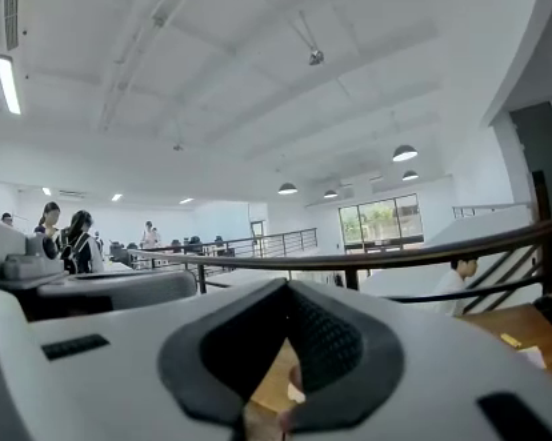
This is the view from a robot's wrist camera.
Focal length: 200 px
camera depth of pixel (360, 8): 61.9 inches
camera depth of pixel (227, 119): 153.6 inches
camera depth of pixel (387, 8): 59.7 inches
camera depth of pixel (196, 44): 77.4 inches
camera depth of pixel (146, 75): 89.1 inches
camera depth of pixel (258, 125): 167.5 inches
